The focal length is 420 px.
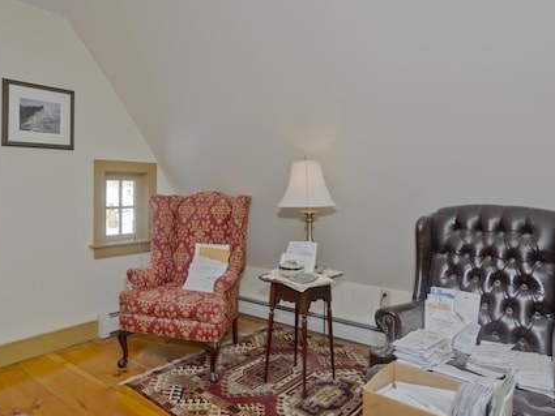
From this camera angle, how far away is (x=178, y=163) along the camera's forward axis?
3.84 metres

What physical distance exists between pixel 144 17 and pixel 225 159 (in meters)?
1.21

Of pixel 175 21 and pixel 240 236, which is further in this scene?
pixel 240 236

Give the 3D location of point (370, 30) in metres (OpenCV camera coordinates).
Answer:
(0.48, -0.93, 2.30)

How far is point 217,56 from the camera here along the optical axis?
110 inches

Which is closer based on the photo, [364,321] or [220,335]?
[220,335]

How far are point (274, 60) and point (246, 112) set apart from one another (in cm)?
50

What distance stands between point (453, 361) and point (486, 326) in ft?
1.49

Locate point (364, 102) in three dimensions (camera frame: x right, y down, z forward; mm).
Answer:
(510, -628, 2605)

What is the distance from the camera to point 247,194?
3606 millimetres

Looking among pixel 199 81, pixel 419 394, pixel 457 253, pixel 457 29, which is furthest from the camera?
pixel 199 81

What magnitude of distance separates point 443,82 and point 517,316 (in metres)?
1.27

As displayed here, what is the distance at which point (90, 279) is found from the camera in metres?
3.38

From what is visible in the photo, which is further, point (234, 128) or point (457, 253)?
point (234, 128)

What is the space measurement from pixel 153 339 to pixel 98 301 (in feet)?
1.89

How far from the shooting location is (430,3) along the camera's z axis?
2106 millimetres

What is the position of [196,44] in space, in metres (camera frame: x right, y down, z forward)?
(-0.55, -1.09, 2.81)

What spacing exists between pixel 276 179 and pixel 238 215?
16.4 inches

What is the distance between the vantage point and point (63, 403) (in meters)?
2.35

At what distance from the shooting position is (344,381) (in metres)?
2.81

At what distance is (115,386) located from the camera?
2590 millimetres

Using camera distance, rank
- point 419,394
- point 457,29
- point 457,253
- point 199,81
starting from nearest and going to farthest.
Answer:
point 419,394 → point 457,29 → point 457,253 → point 199,81

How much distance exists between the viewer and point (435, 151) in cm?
263
